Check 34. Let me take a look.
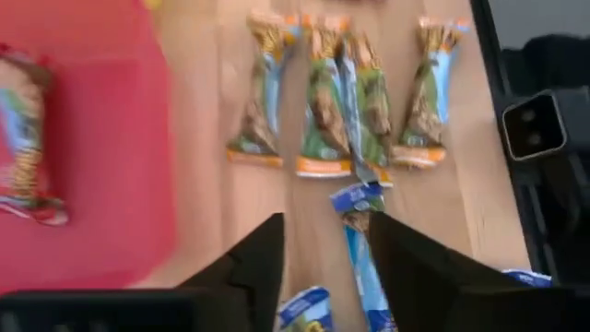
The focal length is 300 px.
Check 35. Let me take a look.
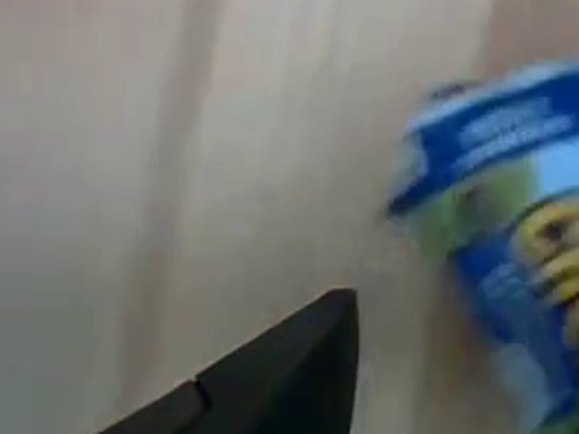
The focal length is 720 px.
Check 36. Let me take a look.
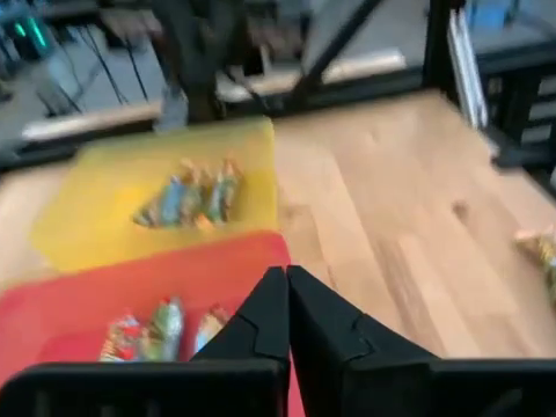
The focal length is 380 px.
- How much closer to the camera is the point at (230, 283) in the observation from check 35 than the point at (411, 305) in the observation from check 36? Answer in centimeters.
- 20.1 centimetres.
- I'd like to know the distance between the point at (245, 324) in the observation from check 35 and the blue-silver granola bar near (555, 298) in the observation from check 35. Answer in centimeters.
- About 5.3 centimetres.
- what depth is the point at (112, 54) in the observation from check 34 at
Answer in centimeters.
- About 23.9 centimetres.
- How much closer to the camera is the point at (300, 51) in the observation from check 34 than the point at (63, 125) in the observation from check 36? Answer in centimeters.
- 41.5 centimetres.
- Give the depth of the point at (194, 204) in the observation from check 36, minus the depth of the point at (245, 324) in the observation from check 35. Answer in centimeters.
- 30.5 centimetres.
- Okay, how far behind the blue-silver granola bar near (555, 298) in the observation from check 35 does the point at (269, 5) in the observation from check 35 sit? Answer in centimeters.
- About 2.5 centimetres.
